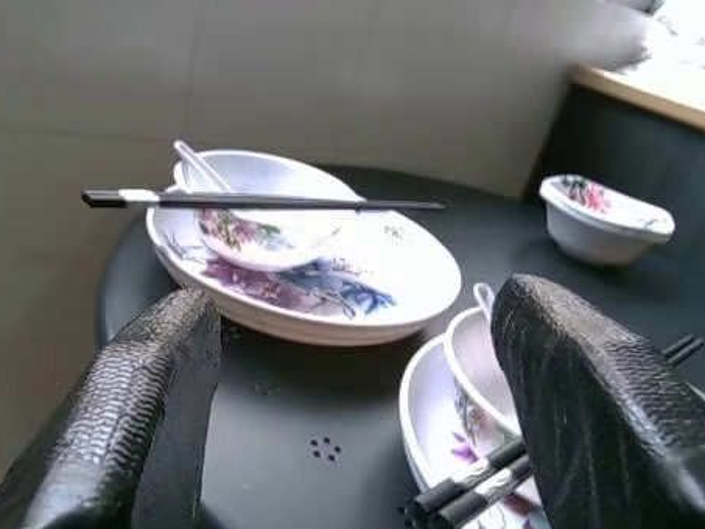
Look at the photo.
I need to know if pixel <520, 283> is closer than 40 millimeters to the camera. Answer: no
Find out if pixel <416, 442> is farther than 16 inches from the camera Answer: no
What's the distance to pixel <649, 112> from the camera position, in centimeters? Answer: Depth: 80.6 centimeters.
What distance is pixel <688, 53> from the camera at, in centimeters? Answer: 86.1 centimeters.
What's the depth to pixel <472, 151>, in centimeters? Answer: It's 86.1 centimeters away.
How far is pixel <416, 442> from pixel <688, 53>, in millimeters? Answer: About 801 millimeters, straight-line.
